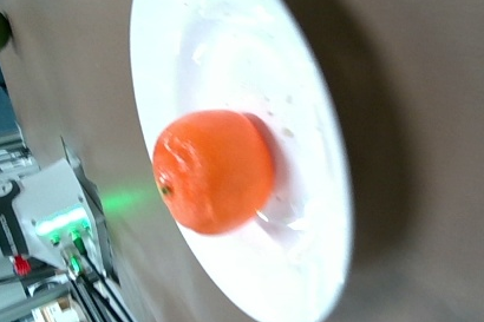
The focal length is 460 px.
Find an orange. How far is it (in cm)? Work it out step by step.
Position in the image: (213, 157)
Edge pixels: (186, 115), (241, 224)
Apparent size = √((241 - 186)² + (224 - 115)²) = 122 px
Physical size ≈ 6.9 cm
Depth = focal length × physical size / apparent size = 460 × 6.9 / 122 = 26.0 cm
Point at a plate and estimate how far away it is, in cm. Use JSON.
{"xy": [217, 44], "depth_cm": 27.4}
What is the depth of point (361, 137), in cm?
21.2
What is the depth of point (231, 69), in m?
0.275
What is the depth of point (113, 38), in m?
0.438
